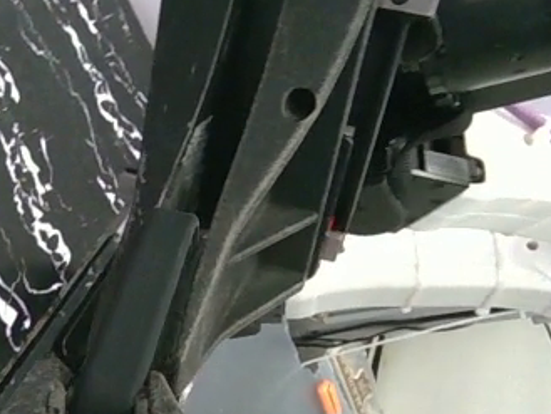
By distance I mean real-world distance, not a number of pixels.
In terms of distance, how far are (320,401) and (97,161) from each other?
0.47 metres

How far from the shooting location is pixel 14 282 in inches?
18.64

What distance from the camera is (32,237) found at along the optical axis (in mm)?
501

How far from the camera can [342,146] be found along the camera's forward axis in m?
0.23

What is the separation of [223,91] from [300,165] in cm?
3.2

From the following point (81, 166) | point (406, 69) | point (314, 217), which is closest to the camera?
point (314, 217)

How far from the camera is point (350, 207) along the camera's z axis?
0.24 meters

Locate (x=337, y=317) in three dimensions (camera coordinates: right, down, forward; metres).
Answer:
(0.065, 0.123, 0.825)

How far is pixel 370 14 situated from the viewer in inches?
8.18

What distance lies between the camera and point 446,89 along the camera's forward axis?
0.30 meters

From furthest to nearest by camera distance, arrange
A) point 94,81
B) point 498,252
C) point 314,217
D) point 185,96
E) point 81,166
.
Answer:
1. point 94,81
2. point 81,166
3. point 498,252
4. point 314,217
5. point 185,96

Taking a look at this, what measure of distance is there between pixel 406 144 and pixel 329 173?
5.17 inches

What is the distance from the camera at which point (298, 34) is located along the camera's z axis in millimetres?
200

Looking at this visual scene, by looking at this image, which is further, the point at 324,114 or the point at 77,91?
the point at 77,91

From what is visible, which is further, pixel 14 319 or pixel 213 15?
pixel 14 319

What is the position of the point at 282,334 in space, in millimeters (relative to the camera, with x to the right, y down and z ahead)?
(7, 148, 853)

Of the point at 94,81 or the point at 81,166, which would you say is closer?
the point at 81,166

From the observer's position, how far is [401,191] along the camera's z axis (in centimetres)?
35.6

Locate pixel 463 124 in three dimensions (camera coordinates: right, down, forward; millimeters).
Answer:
(75, -33, 331)

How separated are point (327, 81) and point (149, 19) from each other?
57.0 cm

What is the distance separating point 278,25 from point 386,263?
0.32 meters

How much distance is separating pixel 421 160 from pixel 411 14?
136 millimetres

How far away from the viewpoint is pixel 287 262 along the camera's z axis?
9.07 inches
